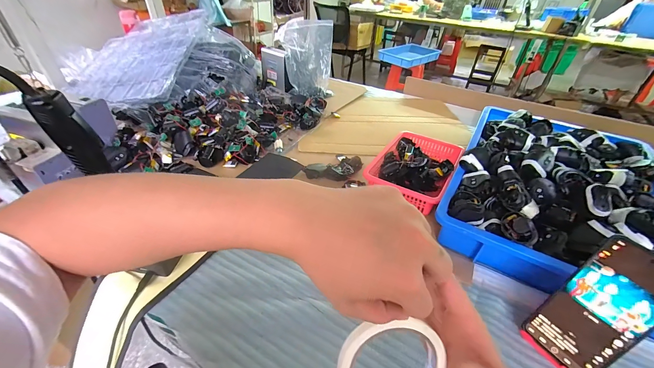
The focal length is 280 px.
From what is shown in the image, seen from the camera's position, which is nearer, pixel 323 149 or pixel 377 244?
pixel 377 244

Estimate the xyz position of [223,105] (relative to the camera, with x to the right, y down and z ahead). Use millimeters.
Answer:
(-287, -220, 770)

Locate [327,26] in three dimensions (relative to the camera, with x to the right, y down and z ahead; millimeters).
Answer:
(2, -531, 934)

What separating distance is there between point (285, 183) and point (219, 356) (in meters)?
0.281

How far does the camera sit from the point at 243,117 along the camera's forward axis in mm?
749

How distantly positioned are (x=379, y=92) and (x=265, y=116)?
0.566 meters

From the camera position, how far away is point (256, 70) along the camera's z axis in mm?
1035

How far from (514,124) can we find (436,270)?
2.118ft

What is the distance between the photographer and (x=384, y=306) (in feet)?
0.684

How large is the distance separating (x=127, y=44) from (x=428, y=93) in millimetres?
1162

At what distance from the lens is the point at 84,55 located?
1.018 metres

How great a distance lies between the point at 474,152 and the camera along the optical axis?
1.853ft

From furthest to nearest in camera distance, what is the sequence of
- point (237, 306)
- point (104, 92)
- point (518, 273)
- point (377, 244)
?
1. point (104, 92)
2. point (518, 273)
3. point (237, 306)
4. point (377, 244)

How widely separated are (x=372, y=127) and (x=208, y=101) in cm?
50.5

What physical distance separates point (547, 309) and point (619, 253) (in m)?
0.103

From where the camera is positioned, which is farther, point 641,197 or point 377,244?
point 641,197

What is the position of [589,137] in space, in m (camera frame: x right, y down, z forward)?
(0.614, -0.108, 0.647)

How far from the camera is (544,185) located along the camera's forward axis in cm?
48.3

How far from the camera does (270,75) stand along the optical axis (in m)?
1.073

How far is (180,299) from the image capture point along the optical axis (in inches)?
16.01

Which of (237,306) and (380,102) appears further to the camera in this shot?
(380,102)

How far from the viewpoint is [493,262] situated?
46.1 centimetres

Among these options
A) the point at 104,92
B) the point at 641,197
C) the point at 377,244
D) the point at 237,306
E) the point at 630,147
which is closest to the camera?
the point at 377,244
